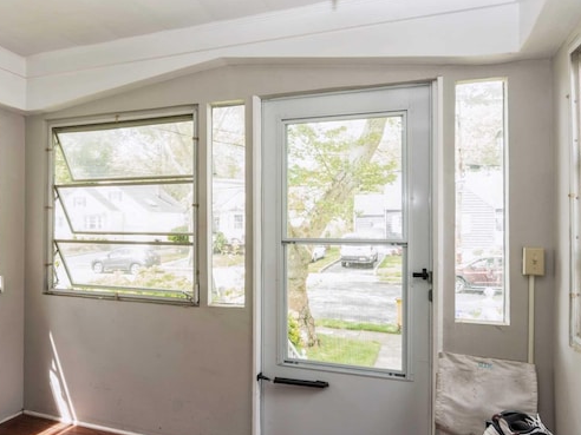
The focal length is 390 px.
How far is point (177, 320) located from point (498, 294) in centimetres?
189

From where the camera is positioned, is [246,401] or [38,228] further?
[38,228]

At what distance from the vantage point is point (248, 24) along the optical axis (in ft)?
7.55

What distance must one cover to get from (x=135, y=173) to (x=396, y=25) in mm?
1891

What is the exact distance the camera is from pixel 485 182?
210 cm

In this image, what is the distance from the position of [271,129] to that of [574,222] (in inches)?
63.2

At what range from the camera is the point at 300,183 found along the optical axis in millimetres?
2363

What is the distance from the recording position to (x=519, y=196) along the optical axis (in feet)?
6.65

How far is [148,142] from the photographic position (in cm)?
267

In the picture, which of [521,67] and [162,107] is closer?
[521,67]

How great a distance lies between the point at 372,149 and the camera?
2.26 m

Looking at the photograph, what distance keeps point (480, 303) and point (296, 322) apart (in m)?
1.01

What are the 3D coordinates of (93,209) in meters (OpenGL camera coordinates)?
(-1.46, 0.06, -2.79)

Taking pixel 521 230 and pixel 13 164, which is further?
pixel 13 164

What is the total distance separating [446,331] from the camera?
2.09 m

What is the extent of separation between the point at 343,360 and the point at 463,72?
1714mm

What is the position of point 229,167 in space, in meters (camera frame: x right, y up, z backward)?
(-0.40, 0.32, -2.49)

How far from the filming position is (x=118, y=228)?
273cm

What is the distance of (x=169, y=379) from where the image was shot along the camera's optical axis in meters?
2.50

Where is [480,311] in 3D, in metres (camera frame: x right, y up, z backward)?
(0.99, -0.50, -2.10)

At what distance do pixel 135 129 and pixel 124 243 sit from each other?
820 millimetres
